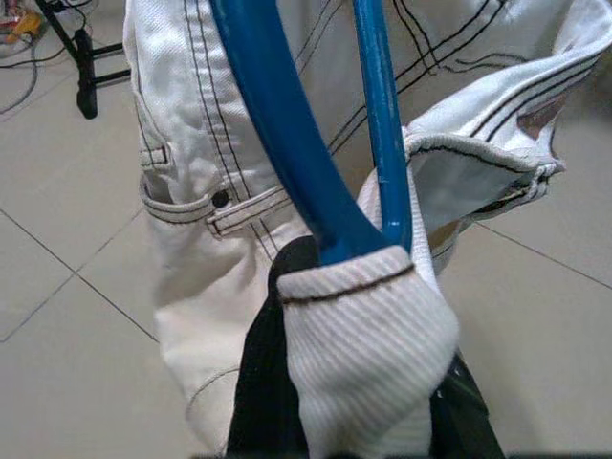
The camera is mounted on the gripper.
distance from camera to pixel (x=563, y=35)? 14.8 centimetres
distance from camera to pixel (x=109, y=326)? 75.1 centimetres
distance from camera to pixel (x=26, y=220)? 87.8 centimetres
distance from camera to pixel (x=265, y=89)? 5.9 centimetres
distance from camera to pixel (x=360, y=331)? 5.6 centimetres
distance from camera to pixel (x=47, y=246)? 84.5 centimetres
